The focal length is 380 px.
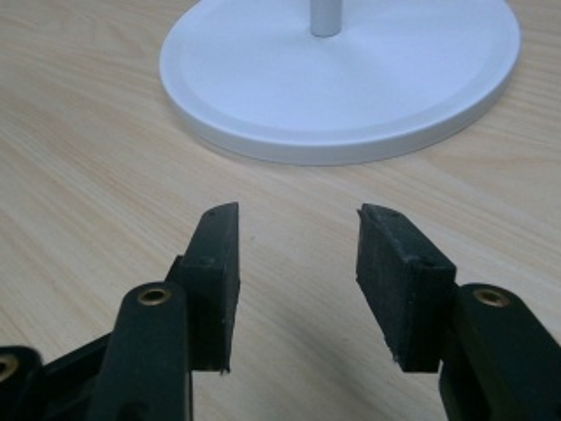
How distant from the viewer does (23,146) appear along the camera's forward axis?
0.214 m

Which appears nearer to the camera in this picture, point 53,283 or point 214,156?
point 53,283

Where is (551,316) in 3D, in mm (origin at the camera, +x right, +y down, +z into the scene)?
(90, 35, 129)

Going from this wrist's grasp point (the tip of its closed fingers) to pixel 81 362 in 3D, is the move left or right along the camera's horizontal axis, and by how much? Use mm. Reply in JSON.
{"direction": "left", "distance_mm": 39}

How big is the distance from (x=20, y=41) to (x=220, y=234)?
12.76 inches

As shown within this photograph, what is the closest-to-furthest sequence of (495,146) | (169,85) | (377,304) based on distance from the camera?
(377,304) < (495,146) < (169,85)

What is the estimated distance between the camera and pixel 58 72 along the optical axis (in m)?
0.261

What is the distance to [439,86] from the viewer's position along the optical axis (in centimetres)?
18.9

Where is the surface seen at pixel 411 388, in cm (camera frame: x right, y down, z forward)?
(4.1, 5.6, 12.0)

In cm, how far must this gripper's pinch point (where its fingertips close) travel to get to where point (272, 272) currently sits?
4.2

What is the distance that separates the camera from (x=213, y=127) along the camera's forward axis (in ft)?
0.618

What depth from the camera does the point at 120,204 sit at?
7.06 inches

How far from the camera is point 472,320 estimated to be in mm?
63

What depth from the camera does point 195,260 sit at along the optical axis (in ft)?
0.241

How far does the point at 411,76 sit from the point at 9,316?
0.214 m

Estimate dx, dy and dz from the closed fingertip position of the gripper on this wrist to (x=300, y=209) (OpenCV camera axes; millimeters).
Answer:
(4, -7, 54)

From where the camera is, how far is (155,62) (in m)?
0.255

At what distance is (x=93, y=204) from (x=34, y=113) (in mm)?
103

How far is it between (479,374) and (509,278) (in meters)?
0.095

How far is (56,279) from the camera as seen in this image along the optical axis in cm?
15.7

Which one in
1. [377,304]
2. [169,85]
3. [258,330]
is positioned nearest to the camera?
[377,304]

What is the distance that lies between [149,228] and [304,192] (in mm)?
71

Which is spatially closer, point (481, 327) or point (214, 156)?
point (481, 327)

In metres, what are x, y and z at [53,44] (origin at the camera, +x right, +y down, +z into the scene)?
(-0.176, -0.129, 0.287)

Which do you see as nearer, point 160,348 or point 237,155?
point 160,348

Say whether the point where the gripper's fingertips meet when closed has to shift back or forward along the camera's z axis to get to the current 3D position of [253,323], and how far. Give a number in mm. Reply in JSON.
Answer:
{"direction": "forward", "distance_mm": 25}

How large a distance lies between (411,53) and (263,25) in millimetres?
96
